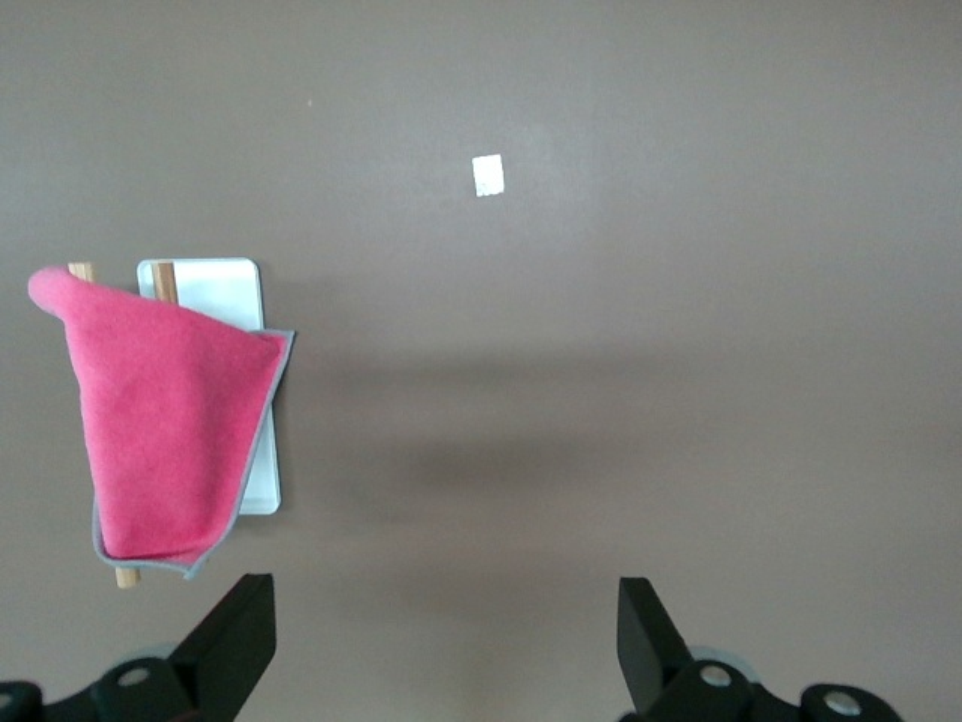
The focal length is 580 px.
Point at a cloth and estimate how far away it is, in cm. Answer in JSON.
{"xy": [178, 384], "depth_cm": 43.0}
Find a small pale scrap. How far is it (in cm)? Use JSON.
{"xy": [489, 173], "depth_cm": 50.1}
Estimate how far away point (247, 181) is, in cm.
50.6
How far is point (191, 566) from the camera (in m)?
0.419
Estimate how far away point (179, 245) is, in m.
0.518
